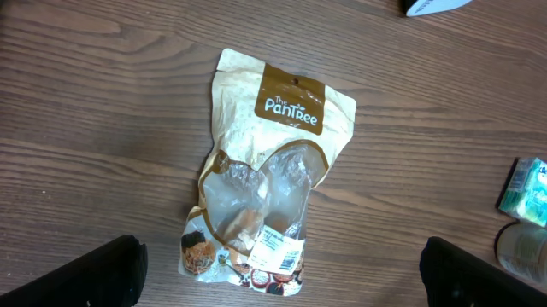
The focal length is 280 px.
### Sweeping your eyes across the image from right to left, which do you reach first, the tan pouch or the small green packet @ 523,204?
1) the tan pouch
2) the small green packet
2

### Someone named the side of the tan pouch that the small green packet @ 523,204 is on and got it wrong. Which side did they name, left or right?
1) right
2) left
2

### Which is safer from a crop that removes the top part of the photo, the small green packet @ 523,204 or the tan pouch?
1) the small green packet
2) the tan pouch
1

